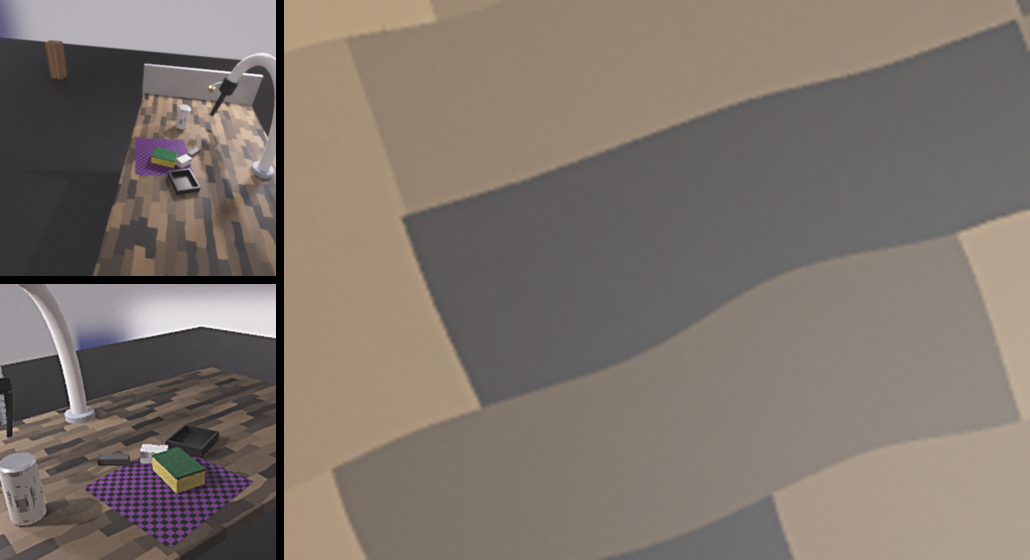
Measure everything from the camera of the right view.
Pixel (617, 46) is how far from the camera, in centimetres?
around 21.5 cm
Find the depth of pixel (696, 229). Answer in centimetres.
around 21.2 cm
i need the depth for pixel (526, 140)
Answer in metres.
around 0.211 m
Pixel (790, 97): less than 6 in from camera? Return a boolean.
false
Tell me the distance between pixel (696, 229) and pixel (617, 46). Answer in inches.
around 1.3 in
